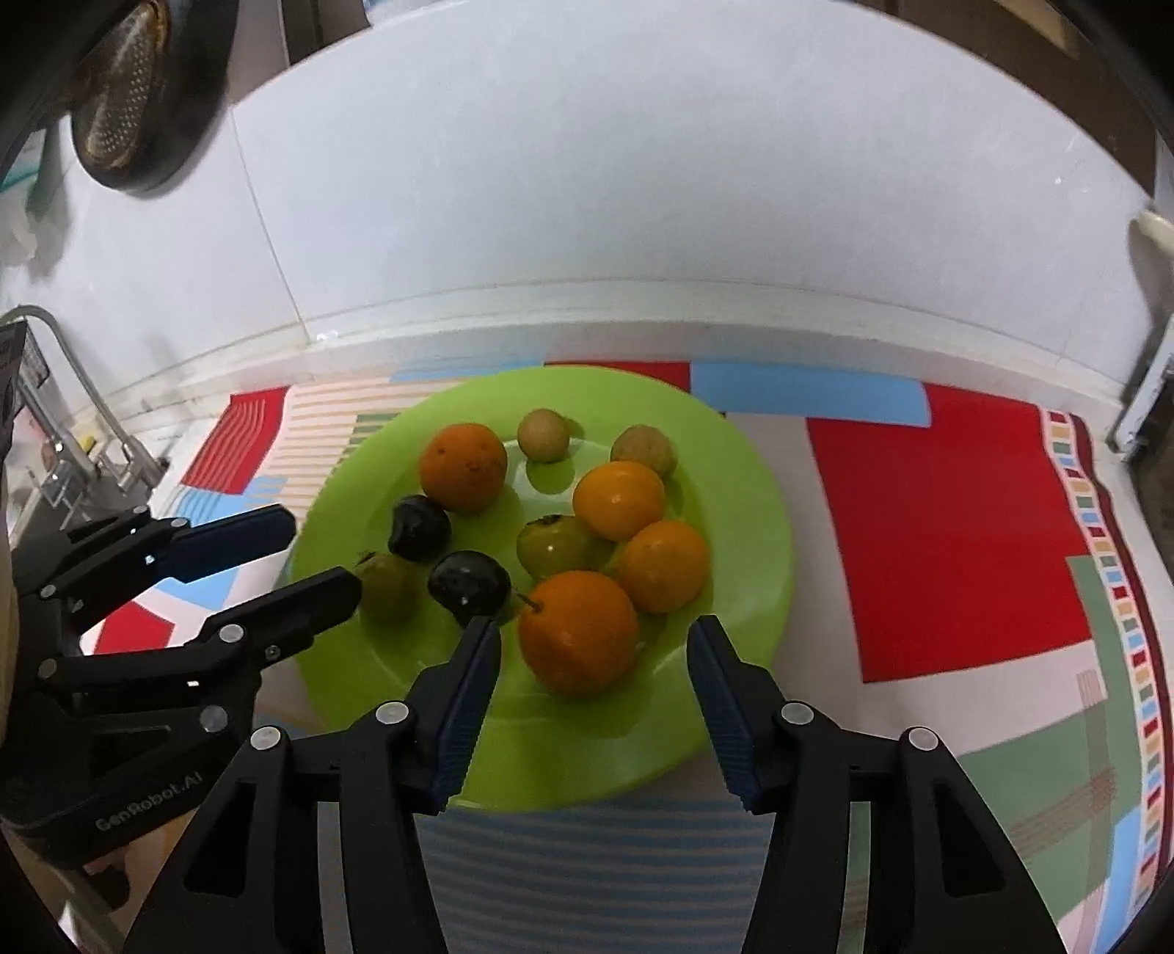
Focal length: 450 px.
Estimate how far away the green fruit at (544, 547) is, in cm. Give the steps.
Actual size ~ 3.1 cm
Endpoints: (516, 553), (595, 537)
Apparent size = sqrt((595 - 516)**2 + (553 - 537)**2) = 81 px
Distance = focal length * actual size / apparent size = 450 * 3.1 / 81 = 17.2 cm
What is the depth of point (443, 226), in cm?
21.5
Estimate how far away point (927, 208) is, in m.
0.160
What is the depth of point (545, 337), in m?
0.254
